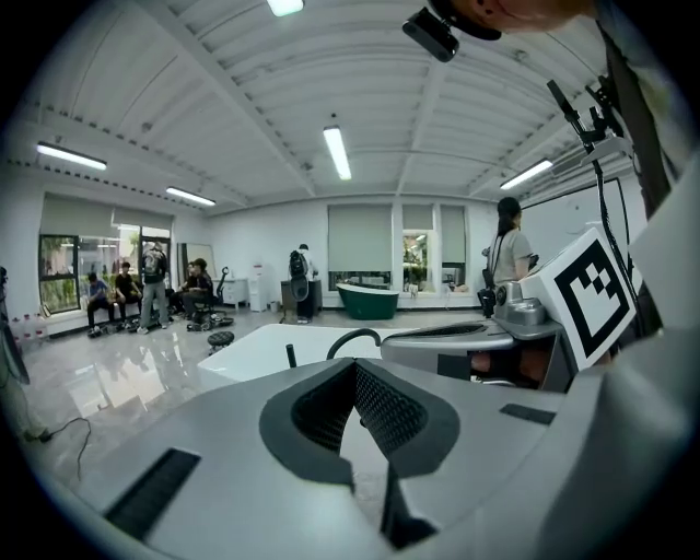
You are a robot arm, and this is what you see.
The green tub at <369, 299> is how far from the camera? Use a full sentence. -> The estimated depth of the green tub at <369, 299> from the camera is 312 cm.
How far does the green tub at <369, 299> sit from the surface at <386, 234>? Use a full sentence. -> Taking depth into account, the surface at <386, 234> and the green tub at <369, 299> are 169 cm apart.
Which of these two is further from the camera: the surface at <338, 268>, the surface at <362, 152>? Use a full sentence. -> For the surface at <338, 268> versus the surface at <362, 152>, the deeper object is the surface at <338, 268>.
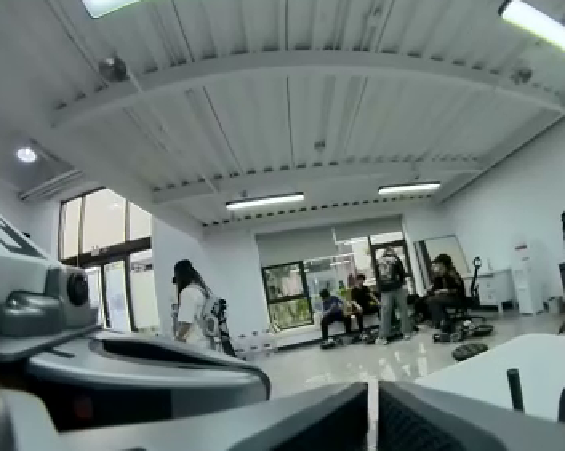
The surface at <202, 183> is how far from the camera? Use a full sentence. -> The estimated depth of the surface at <202, 183> from the camera is 377 cm.
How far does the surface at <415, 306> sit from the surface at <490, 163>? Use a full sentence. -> Taking depth into account, the surface at <490, 163> and the surface at <415, 306> are 316 cm apart.
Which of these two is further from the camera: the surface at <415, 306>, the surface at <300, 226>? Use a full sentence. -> For the surface at <415, 306> versus the surface at <300, 226>, the deeper object is the surface at <300, 226>.
